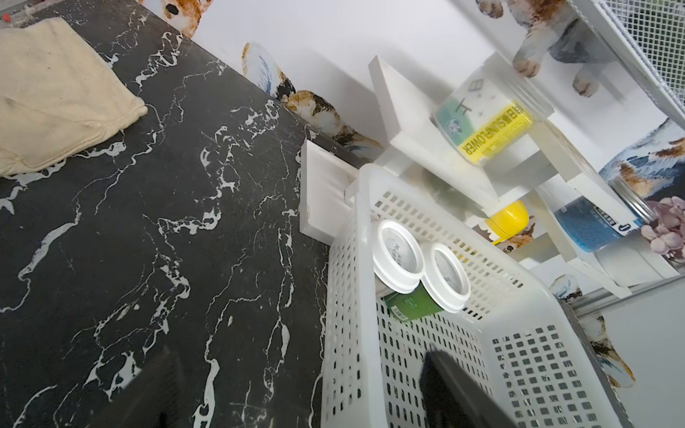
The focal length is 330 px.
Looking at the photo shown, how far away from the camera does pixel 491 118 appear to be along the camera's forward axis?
34.8 cm

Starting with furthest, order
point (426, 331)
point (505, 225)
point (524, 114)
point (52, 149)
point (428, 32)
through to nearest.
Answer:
1. point (505, 225)
2. point (428, 32)
3. point (426, 331)
4. point (524, 114)
5. point (52, 149)

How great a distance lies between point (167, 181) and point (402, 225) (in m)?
0.256

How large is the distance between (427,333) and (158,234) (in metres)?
0.326

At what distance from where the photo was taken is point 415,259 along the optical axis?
0.358 meters

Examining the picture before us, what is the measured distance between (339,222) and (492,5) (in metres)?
0.343

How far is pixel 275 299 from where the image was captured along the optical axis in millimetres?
317

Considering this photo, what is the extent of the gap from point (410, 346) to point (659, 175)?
22.48 inches

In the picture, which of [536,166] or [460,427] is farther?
[536,166]

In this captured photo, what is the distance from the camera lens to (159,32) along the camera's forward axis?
40.5cm

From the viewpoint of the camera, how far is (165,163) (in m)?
0.308

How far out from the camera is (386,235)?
1.170ft

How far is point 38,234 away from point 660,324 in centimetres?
103.9

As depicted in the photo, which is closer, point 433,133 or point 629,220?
point 433,133

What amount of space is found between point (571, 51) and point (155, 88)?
0.562m

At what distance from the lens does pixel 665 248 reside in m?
0.454

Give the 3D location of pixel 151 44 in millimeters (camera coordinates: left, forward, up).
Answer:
(243, 383, 201)

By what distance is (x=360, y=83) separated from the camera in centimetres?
51.9

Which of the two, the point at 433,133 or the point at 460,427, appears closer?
the point at 460,427

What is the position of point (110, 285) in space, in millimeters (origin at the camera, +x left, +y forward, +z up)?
(167, 228, -48)

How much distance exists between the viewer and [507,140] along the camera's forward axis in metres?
0.363

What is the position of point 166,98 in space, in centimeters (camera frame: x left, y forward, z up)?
(20.3, 35.3, 12.4)

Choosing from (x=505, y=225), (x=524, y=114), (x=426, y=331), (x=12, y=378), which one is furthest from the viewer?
(x=505, y=225)
